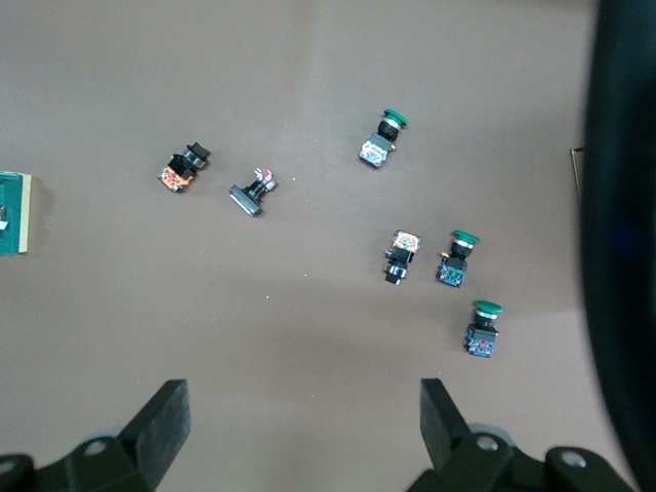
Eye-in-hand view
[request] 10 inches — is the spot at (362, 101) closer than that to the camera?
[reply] no
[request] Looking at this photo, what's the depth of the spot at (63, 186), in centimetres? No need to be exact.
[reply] 60 centimetres from the camera.
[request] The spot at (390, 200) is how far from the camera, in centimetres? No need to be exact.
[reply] Its depth is about 59 centimetres.
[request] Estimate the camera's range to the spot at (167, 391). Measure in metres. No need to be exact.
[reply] Roughly 0.14 metres.
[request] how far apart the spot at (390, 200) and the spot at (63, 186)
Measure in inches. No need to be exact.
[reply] I get 20 inches.
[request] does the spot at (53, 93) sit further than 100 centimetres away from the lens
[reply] no
